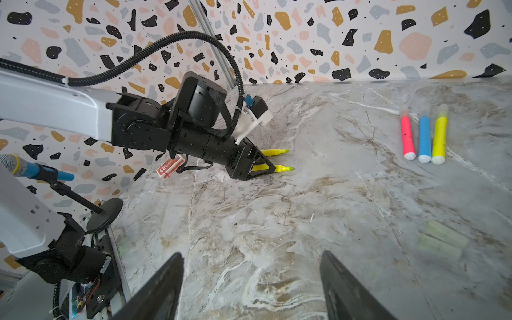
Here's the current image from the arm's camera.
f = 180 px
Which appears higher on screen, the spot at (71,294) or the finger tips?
the finger tips
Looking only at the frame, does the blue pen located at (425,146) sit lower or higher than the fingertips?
higher
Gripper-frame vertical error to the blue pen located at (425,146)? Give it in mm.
down: 30 millimetres
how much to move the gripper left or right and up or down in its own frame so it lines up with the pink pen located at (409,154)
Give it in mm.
right: 269 millimetres and down: 42 millimetres
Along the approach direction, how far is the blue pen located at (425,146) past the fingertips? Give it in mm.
210 millimetres
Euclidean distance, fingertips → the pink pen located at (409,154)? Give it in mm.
343 millimetres
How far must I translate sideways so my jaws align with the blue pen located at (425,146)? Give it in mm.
right: 292 millimetres
